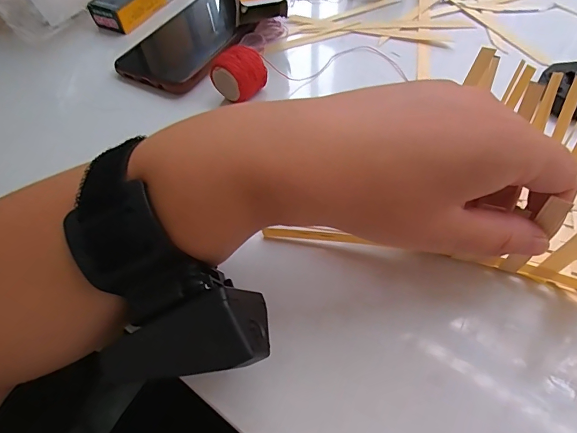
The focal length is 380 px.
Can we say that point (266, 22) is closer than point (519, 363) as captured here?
No

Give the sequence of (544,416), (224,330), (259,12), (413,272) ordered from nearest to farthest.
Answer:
(224,330)
(544,416)
(413,272)
(259,12)

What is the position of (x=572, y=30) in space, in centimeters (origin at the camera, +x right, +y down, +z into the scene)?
(24.6, -16.1, 33.3)

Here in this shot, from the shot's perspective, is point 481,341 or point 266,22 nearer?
point 481,341

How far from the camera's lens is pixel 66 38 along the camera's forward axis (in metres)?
0.359

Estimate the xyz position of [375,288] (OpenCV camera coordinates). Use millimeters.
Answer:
(47, 39, 208)

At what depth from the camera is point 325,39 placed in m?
0.343

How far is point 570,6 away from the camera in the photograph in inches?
13.97

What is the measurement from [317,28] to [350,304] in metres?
0.263

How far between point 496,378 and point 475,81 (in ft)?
0.591

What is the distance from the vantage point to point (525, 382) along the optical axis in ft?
0.591

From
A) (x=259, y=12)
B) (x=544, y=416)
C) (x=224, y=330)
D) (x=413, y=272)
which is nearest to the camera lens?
(x=224, y=330)

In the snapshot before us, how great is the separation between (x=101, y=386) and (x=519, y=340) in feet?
3.426

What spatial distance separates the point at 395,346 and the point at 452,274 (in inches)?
2.08

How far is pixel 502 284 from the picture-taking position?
208 mm

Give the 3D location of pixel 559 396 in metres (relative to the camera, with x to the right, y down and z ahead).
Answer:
(0.124, 0.083, 0.176)

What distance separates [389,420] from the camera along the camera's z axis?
0.579 ft

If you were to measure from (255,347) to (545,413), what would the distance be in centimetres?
13.5

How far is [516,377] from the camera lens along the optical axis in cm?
18.1

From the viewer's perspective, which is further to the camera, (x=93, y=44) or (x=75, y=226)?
(x=93, y=44)

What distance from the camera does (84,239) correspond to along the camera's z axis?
146 mm

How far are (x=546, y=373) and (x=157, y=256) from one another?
0.610 feet

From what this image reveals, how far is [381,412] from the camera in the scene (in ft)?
0.585
